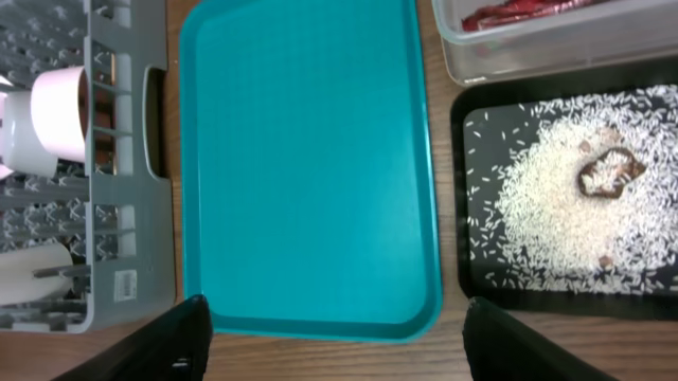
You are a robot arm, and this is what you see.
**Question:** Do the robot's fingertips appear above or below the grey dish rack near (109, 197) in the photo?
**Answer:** below

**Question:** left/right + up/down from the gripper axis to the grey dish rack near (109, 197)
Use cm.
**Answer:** 25.3 centimeters left / 9.4 centimeters down

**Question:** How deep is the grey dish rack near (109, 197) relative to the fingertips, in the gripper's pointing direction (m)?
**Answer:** 0.267 meters

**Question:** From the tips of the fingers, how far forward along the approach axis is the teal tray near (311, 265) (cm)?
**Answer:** 23.4 centimeters

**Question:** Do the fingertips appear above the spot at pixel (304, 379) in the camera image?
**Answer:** yes

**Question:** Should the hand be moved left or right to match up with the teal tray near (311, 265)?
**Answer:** left

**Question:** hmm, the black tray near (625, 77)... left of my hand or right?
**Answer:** right

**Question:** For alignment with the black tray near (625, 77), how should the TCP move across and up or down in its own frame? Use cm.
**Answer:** 23.5 centimeters right / 3.8 centimeters up

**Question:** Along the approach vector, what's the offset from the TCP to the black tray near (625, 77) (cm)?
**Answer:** 22.1 centimeters

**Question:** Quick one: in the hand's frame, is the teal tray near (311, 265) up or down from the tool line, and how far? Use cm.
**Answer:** 15.9 centimeters down

